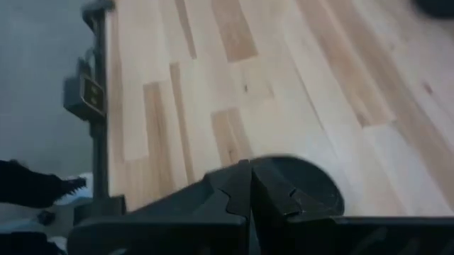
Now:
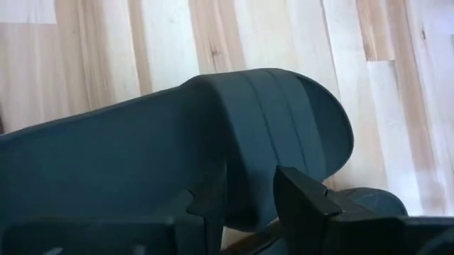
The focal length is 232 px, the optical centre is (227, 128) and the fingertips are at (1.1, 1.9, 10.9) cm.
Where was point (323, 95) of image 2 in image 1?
[307, 167]
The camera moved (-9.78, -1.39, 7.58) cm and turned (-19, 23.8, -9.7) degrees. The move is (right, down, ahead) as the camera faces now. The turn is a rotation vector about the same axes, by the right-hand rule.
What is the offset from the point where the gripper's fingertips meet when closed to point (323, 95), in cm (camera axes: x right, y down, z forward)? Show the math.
Match in image 1: (307, 167)
Lens distortion: small
Corrected for the turn = (307, 167) rotated by (19, -23.8, 9.7) degrees = (206, 93)
Disparity in x = 206 - 323 = -117 px
Pixels from centre = 206 - 227 = -21 px
Depth = (focal length · move right - pixels from centre · move ahead) / disparity = (232 · (-9.78) - (-21) · 7.58) / (-117) = (-2268.96 - (-159.18)) / (-117) = -2109.78 / (-117) = 18.0 cm
Right of the camera = (x - centre x) · depth / focal length = (323 - 227) · 18.0 / 232 = 7.4 cm
Down from the camera = (y - centre y) · depth / focal length = (95 - 128) · 18.0 / 232 = -2.6 cm
Offset = (right, down, depth) - fingertips = (7.4, -2.6, 18.0) - (1.1, 1.9, 10.9) = (6.3, -4.5, 7.1) cm
Between the fingers? no
